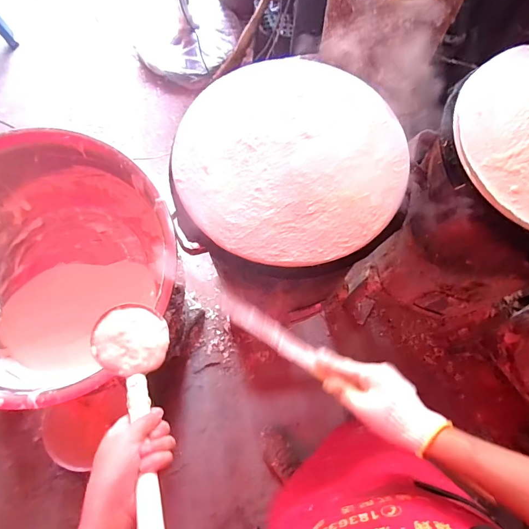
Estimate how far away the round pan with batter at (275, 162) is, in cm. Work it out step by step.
Edge pixels: (170, 162), (410, 162)
Physical size ≈ 39.1 cm
Size in pixels = 410 - 170 = 240 px
Focal length ≈ 360 px
Distance = focal length × physical size / size in pixels = 360 × 39.1 / 240 = 58.6 cm
